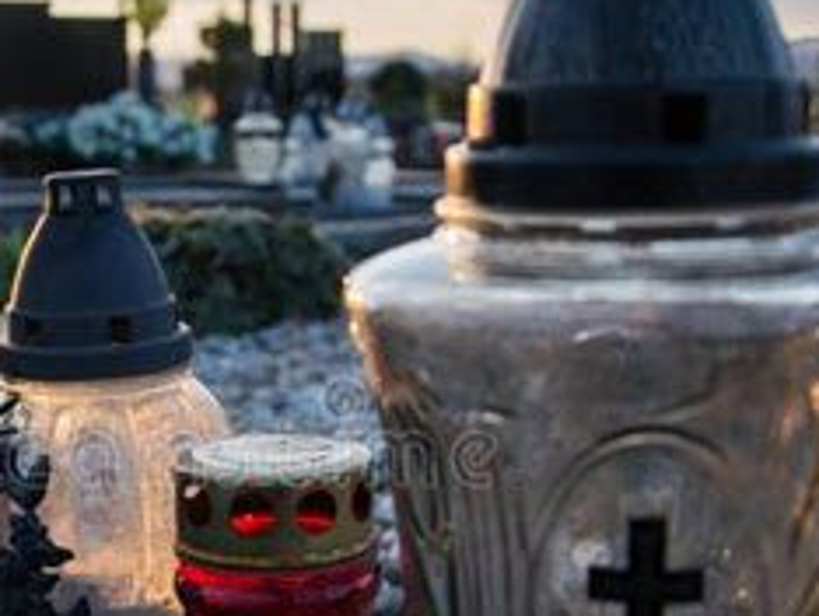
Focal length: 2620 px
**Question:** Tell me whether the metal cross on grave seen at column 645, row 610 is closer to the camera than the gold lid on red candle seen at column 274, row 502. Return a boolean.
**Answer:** True

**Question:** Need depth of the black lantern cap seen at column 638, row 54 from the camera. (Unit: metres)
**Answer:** About 0.678 m from the camera.

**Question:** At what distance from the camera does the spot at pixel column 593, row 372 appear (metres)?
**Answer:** 0.677 m.

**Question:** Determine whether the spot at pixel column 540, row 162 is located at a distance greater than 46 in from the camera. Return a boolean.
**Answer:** False

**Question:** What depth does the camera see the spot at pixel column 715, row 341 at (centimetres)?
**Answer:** About 66.6 cm.

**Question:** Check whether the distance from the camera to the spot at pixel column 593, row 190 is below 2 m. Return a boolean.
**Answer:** True

